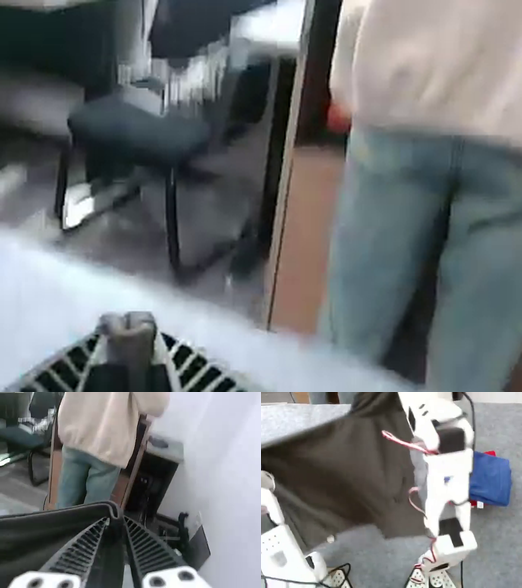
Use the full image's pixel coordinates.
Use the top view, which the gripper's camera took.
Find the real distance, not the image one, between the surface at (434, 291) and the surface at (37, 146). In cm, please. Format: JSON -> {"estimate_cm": 184.3}
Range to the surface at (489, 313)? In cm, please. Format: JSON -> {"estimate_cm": 99.1}
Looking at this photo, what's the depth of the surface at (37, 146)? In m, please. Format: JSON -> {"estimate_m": 2.505}
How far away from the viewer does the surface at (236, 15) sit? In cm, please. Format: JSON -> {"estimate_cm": 188.9}
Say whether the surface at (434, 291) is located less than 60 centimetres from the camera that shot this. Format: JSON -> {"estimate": false}
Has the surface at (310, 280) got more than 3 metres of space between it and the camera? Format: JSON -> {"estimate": false}
